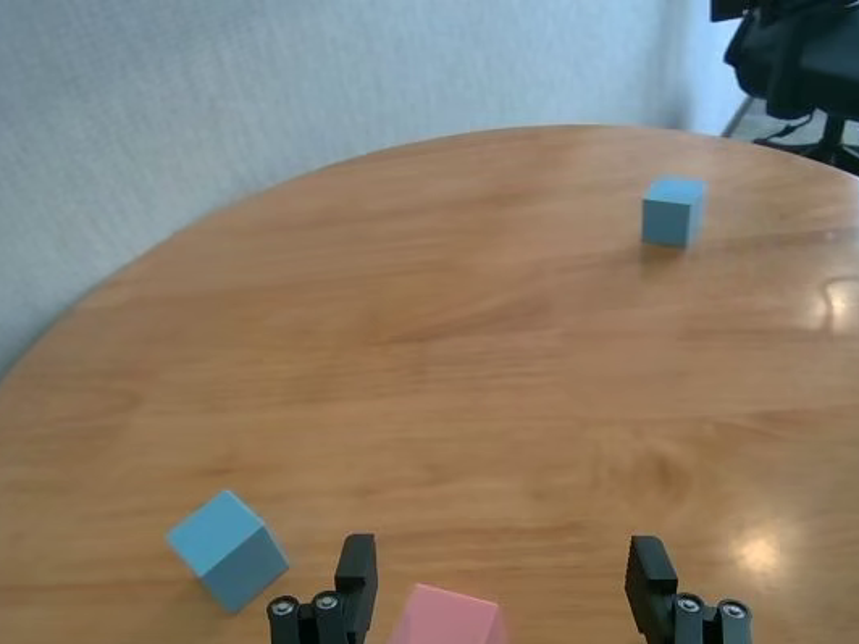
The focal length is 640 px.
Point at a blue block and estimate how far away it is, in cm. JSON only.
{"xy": [223, 539], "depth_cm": 24.3}
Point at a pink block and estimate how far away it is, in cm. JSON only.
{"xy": [449, 633], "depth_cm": 20.0}
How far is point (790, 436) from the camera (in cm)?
27.6
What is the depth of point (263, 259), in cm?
47.1
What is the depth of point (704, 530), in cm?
24.9
